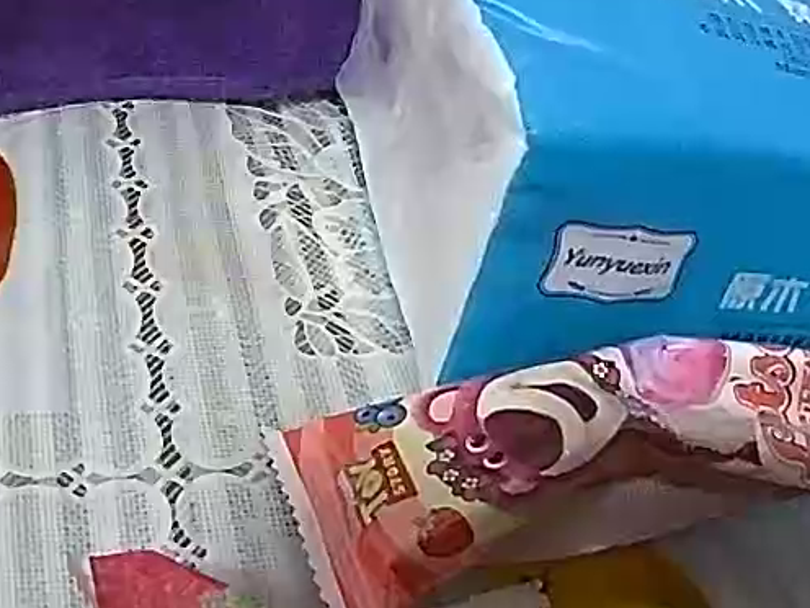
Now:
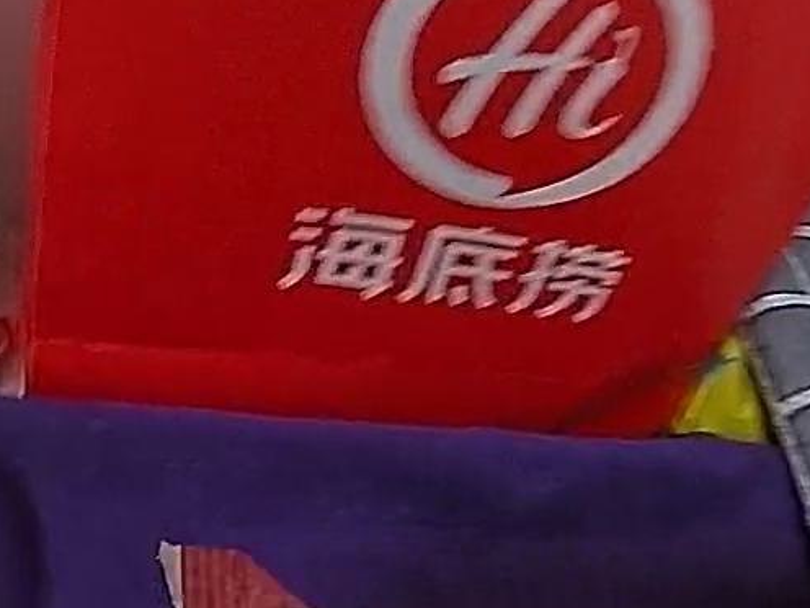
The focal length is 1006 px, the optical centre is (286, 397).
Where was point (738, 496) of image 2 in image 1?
out of view
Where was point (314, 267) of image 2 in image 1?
out of view
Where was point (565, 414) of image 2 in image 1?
out of view
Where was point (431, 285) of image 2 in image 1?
out of view
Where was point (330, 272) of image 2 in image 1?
out of view
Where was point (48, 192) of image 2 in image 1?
out of view
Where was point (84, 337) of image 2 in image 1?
out of view
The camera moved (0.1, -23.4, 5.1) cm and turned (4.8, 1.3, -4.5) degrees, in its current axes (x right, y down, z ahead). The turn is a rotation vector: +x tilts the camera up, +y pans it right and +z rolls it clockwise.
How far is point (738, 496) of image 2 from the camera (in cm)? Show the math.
In image 1: out of view, so can't triangulate
Depth by eye ≈ 32.5 cm
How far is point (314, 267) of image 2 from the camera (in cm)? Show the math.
In image 1: out of view, so can't triangulate
Depth by eye ≈ 26.2 cm
